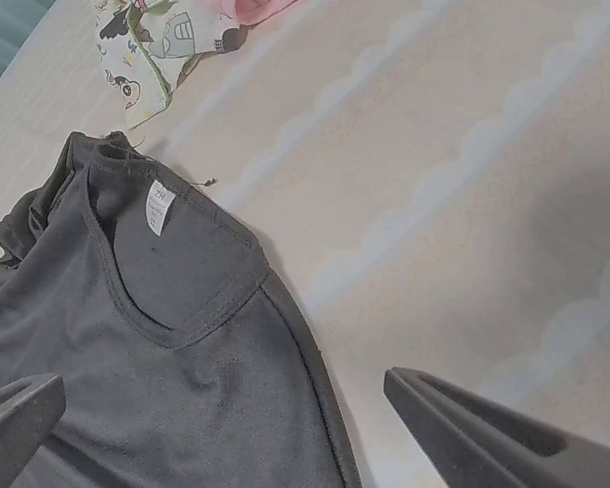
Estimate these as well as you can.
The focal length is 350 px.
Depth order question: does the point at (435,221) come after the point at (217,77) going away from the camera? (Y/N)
N.
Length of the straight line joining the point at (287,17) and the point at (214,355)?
224 millimeters.
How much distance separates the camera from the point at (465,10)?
164 millimeters.
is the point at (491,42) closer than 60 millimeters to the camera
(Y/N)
N.
